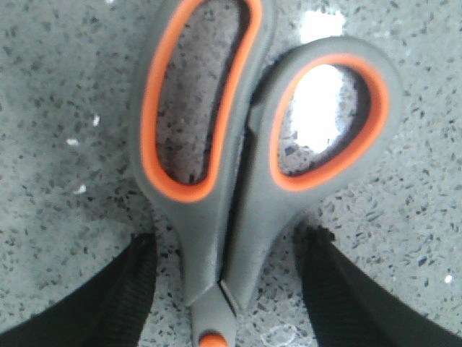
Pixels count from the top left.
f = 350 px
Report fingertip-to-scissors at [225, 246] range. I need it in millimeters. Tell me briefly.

I estimate 6 mm.

